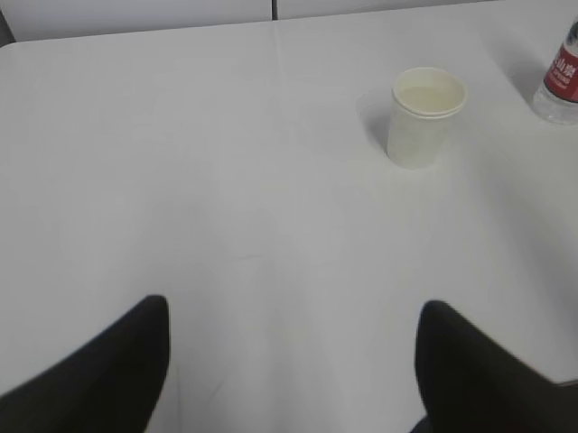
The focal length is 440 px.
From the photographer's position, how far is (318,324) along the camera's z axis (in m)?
0.370

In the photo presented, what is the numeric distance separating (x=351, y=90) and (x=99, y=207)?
332 millimetres

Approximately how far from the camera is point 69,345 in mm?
362

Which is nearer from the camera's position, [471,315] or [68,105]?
[471,315]

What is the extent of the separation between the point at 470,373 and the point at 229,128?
1.533 ft

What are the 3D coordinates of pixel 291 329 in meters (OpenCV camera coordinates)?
(0.000, 0.104, 0.368)

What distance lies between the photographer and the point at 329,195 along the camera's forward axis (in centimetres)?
45.9

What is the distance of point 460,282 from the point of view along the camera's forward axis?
1.288 ft

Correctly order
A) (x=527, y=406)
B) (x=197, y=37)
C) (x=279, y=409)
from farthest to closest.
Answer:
(x=197, y=37)
(x=279, y=409)
(x=527, y=406)

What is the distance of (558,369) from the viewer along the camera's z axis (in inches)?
13.50

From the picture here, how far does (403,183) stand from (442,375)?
38.0 centimetres

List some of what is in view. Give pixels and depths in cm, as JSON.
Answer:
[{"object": "cup", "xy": [424, 116], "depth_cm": 41.7}]

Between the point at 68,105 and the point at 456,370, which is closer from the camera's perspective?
the point at 456,370

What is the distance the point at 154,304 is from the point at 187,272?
0.994 ft

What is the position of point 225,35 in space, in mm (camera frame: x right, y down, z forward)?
(-98, -248, 654)

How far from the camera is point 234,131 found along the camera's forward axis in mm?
523

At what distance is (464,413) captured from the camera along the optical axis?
9.2cm

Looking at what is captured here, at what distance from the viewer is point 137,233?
43.1 centimetres
